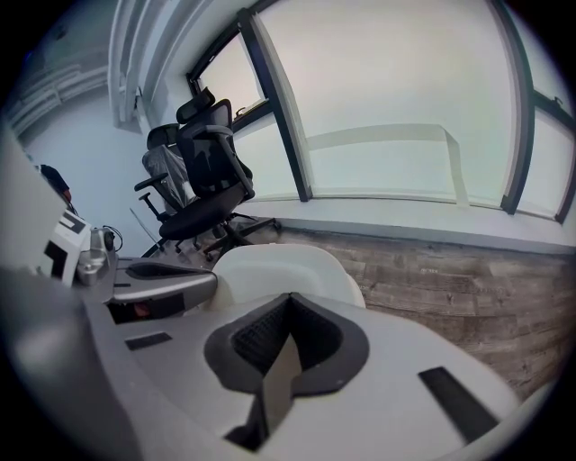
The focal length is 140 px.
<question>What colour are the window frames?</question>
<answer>Black or dark grey</answer>
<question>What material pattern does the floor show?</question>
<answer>Woodgrain</answer>
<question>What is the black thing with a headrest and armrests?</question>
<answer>Chair</answer>
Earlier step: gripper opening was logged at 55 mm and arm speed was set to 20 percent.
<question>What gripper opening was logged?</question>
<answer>The logged gripper opening was 55 mm.</answer>
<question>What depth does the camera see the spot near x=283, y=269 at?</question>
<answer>123 mm</answer>
